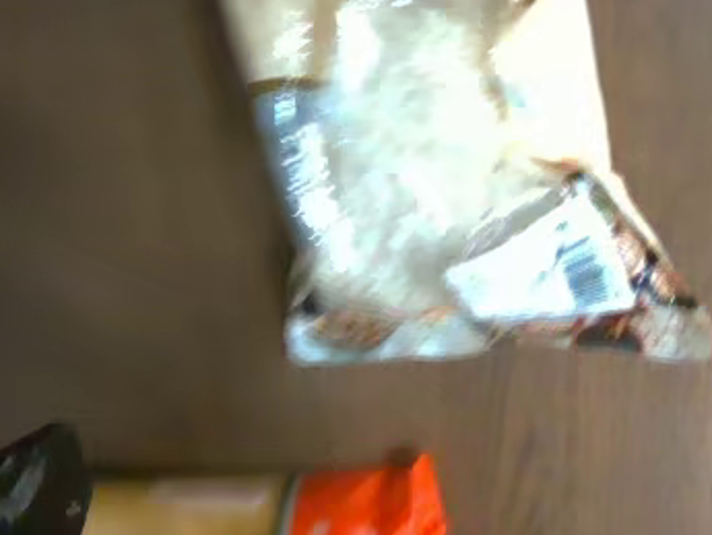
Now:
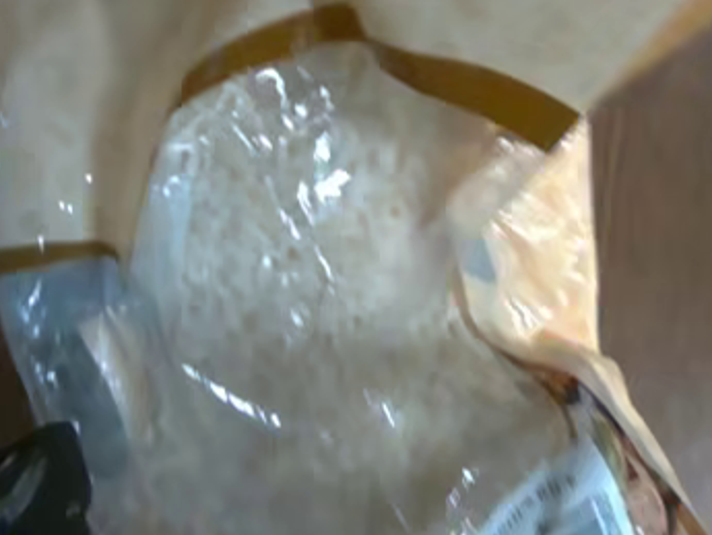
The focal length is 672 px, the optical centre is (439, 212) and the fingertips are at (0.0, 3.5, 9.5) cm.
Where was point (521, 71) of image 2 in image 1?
out of view
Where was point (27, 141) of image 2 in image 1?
[276, 25]
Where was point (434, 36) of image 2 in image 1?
out of view
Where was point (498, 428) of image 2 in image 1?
[531, 189]
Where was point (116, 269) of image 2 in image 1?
[321, 92]
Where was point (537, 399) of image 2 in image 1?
[554, 176]
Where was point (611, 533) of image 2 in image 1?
[600, 256]
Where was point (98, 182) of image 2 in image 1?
[312, 46]
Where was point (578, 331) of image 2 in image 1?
[595, 156]
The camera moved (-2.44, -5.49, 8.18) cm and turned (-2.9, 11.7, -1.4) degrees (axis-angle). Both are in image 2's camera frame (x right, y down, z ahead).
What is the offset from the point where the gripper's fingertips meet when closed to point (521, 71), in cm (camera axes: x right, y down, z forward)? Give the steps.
Same point in image 1: out of view, so can't triangulate
Depth: about 7.8 cm
Right of the camera = (x - centre x) * depth / focal length = (521 - 439) * 7.8 / 672 = 1.0 cm
Down from the camera = (y - centre y) * depth / focal length = (71 - 212) * 7.8 / 672 = -1.6 cm
Offset = (right, down, depth) - fingertips = (1.0, -1.6, 7.8) - (0.0, 3.5, 9.5) = (1.0, -5.1, -1.7) cm
Is that point where the fingertips would close? no
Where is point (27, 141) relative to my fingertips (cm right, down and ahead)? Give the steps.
Same point in image 1: (276, 25)
Lens distortion: small
Corrected for the turn = (276, 25) rotated by (2.9, -11.7, 1.4) degrees = (122, -34)
Shift in y = -34 - 141 = -175 px
Pixels from centre = -34 - 212 = -246 px
Depth = (focal length * move down - pixels from centre * move ahead) / shift = (672 * (-5.49) - (-246) * 8.18) / (-175) = (-3689.28 - (-2012.28)) / (-175) = -1677 / (-175) = 9.6 cm
Right of the camera = (x - centre x) * depth / focal length = (27 - 439) * 9.6 / 672 = -5.9 cm
Down from the camera = (y - centre y) * depth / focal length = (141 - 212) * 9.6 / 672 = -1.0 cm
Offset = (right, down, depth) - fingertips = (-5.9, -1.0, 9.6) - (0.0, 3.5, 9.5) = (-5.9, -4.5, 0.1) cm
Is that point where the fingertips would close? no
